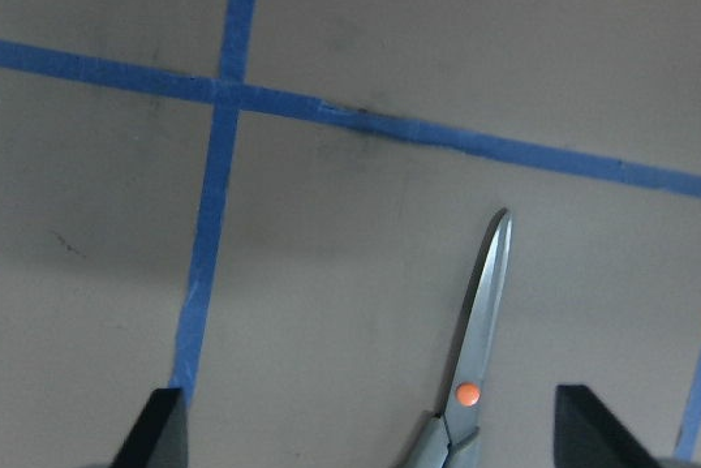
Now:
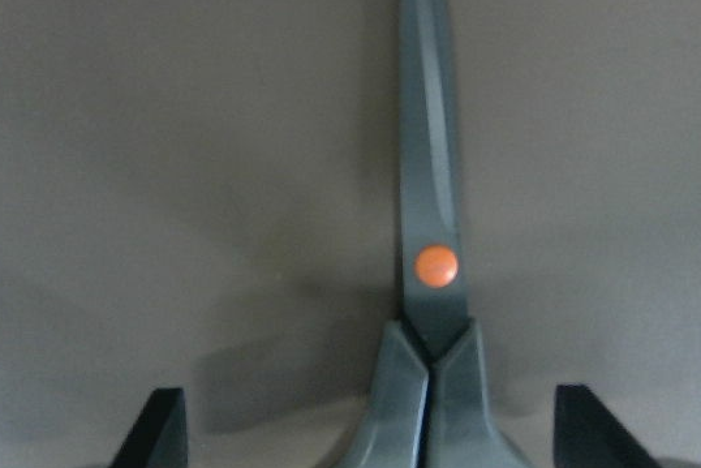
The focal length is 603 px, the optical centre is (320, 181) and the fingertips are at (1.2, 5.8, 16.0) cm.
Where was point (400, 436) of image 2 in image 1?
out of view
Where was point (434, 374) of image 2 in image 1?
[450, 454]
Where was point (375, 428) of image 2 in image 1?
out of view
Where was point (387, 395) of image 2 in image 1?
[422, 458]
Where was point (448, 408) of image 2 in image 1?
out of view
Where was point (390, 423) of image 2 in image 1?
out of view
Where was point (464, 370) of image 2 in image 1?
[468, 457]
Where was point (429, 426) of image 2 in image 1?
out of view
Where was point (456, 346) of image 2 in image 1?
[467, 442]
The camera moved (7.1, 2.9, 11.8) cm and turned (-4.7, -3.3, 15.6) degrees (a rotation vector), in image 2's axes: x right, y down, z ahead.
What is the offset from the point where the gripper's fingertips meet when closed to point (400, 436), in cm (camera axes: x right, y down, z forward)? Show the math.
Same point in image 1: out of view, so can't triangulate
Depth by eye ≈ 14.5 cm
Right of the camera = (x - centre x) × depth / focal length = (400 - 320) × 14.5 / 603 = 1.9 cm
Down from the camera = (y - centre y) × depth / focal length = (436 - 181) × 14.5 / 603 = 6.1 cm
Offset = (right, down, depth) - fingertips = (1.9, 6.1, 14.5) - (1.2, 5.8, 16.0) = (0.7, 0.3, -1.5) cm
Is that point where the fingertips would close? yes
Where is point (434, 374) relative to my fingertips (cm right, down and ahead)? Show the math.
Same point in image 1: (450, 454)
Lens distortion: small
Without the rotation = (450, 454) rotated by (4.7, 3.3, -15.6) degrees = (543, 353)
Shift in x = 543 - 434 = 109 px
Pixels from centre = 543 - 320 = 223 px
Depth = (focal length × move right - pixels from centre × move ahead) / shift = (603 × 7.1 - 223 × 11.8) / 109 = (4281.3 - 2631.4) / 109 = 1649.9 / 109 = 15.1 cm
Right of the camera = (x - centre x) × depth / focal length = (434 - 320) × 15.1 / 603 = 2.9 cm
Down from the camera = (y - centre y) × depth / focal length = (374 - 181) × 15.1 / 603 = 4.8 cm
Offset = (right, down, depth) - fingertips = (2.9, 4.8, 15.1) - (1.2, 5.8, 16.0) = (1.7, -1.0, -0.9) cm
Is that point where the fingertips would close? maybe
